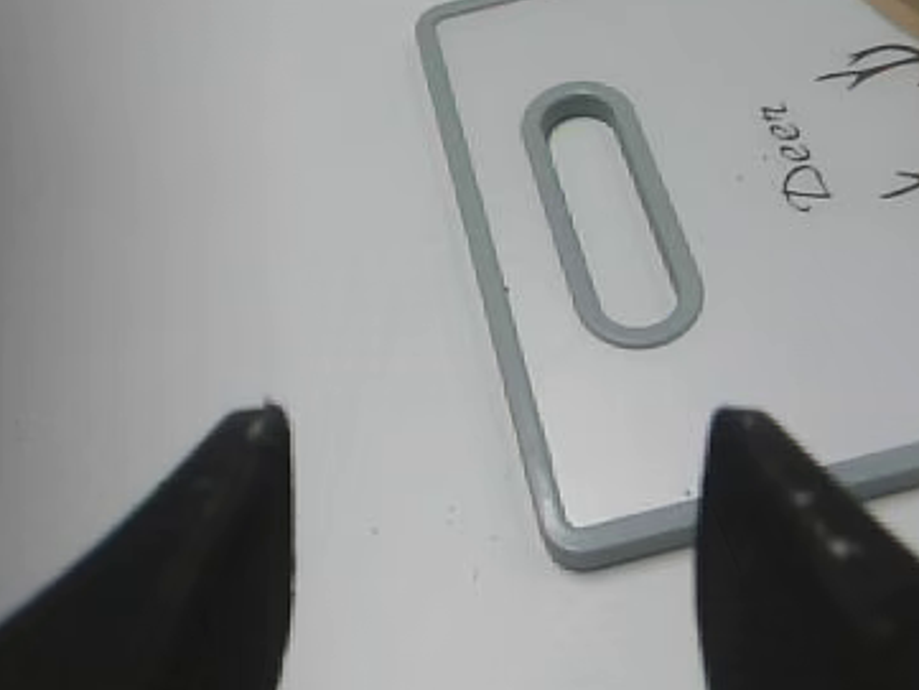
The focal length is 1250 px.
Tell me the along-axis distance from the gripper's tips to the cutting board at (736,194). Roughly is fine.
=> Approximately 27 centimeters.
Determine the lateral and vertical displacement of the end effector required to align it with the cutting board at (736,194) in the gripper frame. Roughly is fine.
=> 8 centimeters to the right, 8 centimeters down.
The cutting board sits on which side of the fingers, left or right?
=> Right.
